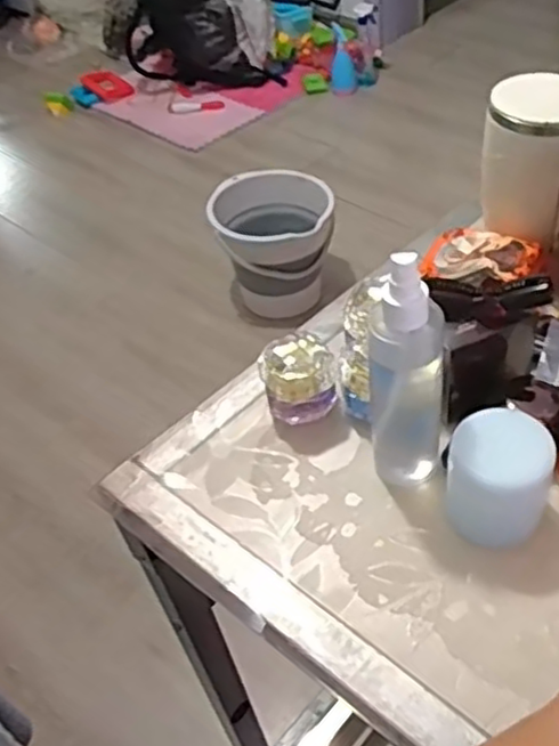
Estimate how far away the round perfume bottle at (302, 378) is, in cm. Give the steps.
Opposite edges: (297, 331), (297, 426)
True span ≈ 7.0 cm
Apparent span = 426 - 331 = 95 px
Focal length ≈ 760 px
Depth = focal length * true span / apparent span = 760 * 7.0 / 95 = 56.0 cm
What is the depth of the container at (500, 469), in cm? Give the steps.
Opposite edges: (501, 407), (502, 548)
True span ≈ 8.8 cm
Apparent span = sqrt((502 - 501)^2 + (548 - 407)^2) = 141 px
Depth = focal length * true span / apparent span = 760 * 8.8 / 141 = 47.4 cm
